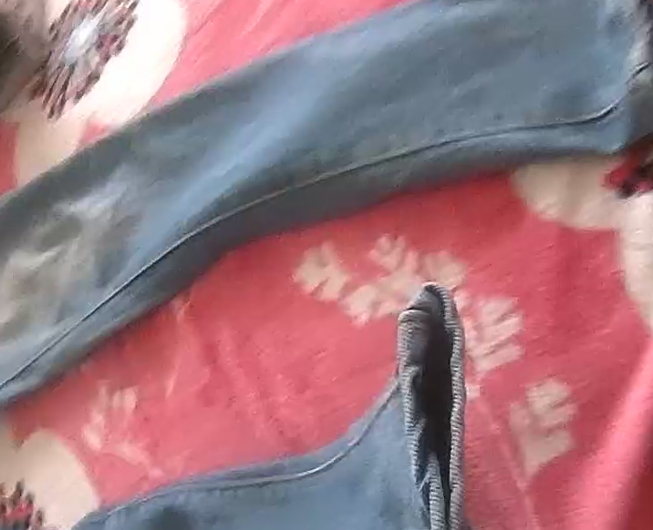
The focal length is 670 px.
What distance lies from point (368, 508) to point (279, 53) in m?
0.290

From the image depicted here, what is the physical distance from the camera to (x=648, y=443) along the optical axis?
301mm

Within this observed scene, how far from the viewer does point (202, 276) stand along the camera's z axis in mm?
433

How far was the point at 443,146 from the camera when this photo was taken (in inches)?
14.40

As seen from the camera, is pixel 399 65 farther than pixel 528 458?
Yes

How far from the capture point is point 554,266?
342 millimetres

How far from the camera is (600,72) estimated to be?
0.347 metres

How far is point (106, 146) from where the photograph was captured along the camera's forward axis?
0.485 metres

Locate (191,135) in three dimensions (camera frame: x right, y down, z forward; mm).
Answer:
(-92, -89, 453)

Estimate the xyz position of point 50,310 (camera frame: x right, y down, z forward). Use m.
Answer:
(-0.210, 0.027, 0.490)

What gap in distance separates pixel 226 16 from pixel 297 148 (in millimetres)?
149

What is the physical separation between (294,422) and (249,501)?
0.184ft

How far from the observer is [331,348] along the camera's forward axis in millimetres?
383

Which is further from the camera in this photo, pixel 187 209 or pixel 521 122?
pixel 187 209

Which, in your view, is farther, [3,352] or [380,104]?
[3,352]

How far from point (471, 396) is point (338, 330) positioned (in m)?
0.085

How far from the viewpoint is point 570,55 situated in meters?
0.354
